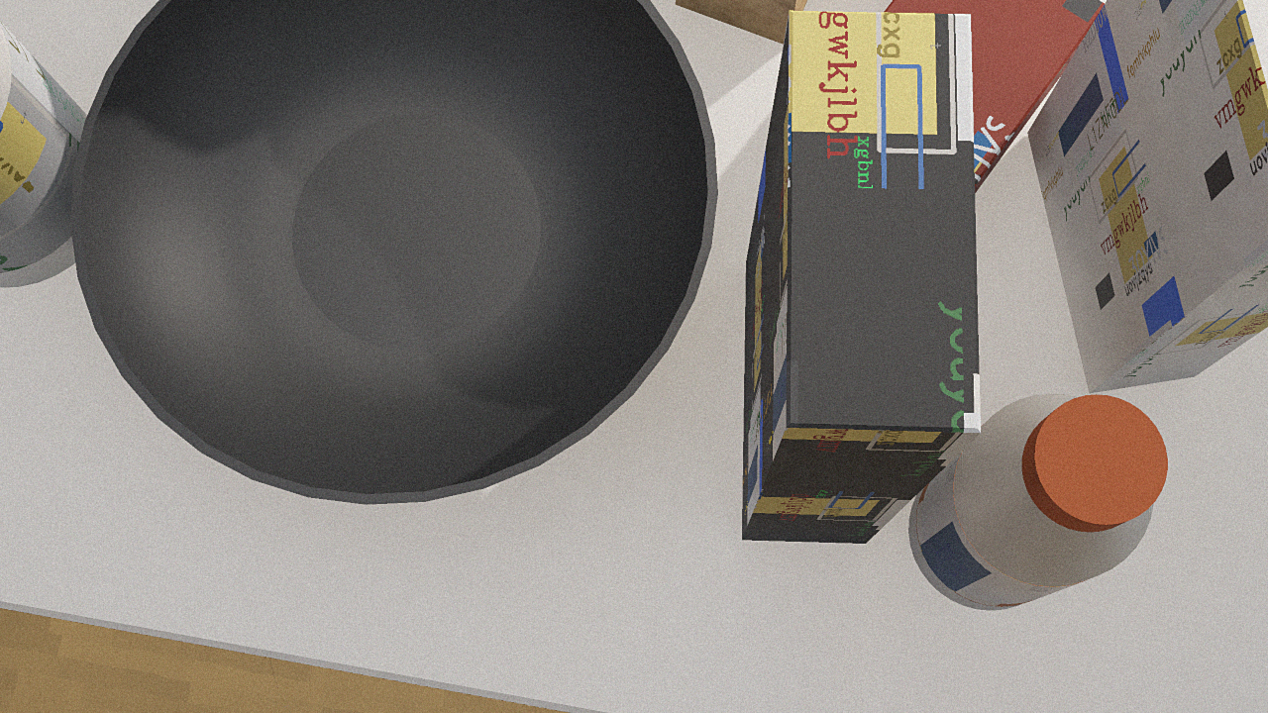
From where this photo was taken, how far away is the bowl seen at column 392, row 231? Give it in m. Approximately 0.488 m.
How far is point column 539, row 6 from where the picture was taken? Give it in m. Approximately 0.484 m.
Please tell me the depth of point column 917, row 504 as seen from the camera. Give it in m. Approximately 0.454 m.
What's the depth of the box seen at column 861, row 276 in this frame? Give it in m. Approximately 0.303 m.
